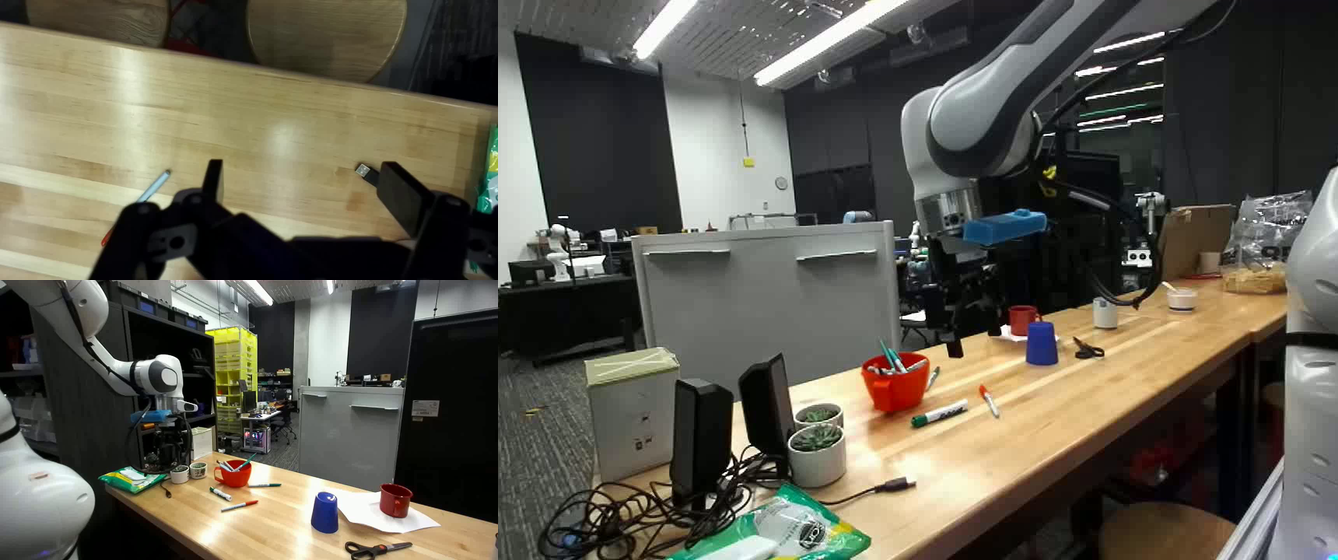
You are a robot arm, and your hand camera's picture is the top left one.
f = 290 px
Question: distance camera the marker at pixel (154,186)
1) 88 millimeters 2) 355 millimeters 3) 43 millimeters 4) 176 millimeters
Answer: 2) 355 millimeters

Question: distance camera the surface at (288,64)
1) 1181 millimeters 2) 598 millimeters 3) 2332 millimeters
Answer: 2) 598 millimeters

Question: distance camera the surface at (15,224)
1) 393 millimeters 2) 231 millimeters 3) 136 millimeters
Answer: 1) 393 millimeters

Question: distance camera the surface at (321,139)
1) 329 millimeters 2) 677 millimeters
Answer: 1) 329 millimeters

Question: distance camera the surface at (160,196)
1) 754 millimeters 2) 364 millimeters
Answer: 2) 364 millimeters

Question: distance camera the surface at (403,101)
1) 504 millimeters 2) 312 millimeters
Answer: 2) 312 millimeters

